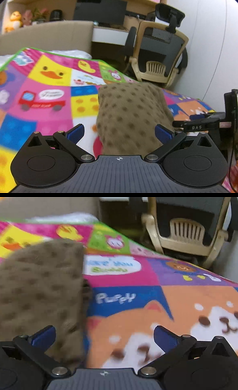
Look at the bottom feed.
Is the spot at pixel (137, 308) set back farther from the camera than the spot at pixel (78, 283)? (yes/no)

yes

Which sits further from the lens, the spot at pixel (154, 245) or the mat seen at (173, 312)?

From the camera's viewpoint, the farther of the mat seen at (173, 312) and the spot at pixel (154, 245) is the spot at pixel (154, 245).

what depth is the spot at pixel (122, 320) at
[centimeters] A rough figure will do.

Seen from the camera, the spot at pixel (122, 320) lies at a depth of 21 centimetres.

What's the z-distance of the spot at pixel (142, 210) from the camera, in centimeters? A rough figure will do.

The spot at pixel (142, 210) appears at a camera distance of 70 centimetres.

What's the depth of the spot at pixel (39, 354) in this frame, in centimeters? A rough figure will do.

From the viewpoint of this photo, the spot at pixel (39, 354) is 6 centimetres away.

How far from the camera would you say the spot at pixel (175, 311) is, in centimeters? A rough figure will do.

From the viewpoint of this photo, the spot at pixel (175, 311) is 23 centimetres away.

What distance separates the mat seen at (173, 312) from the spot at pixel (142, 210), in centimeters? A rough figure will do.

From the mat seen at (173, 312) to the spot at pixel (142, 210) it is 67 centimetres.

I'm wondering how far the spot at pixel (122, 320) is from the spot at pixel (137, 308). [centimeters] A rough figure will do.

The spot at pixel (137, 308) and the spot at pixel (122, 320) are 3 centimetres apart.

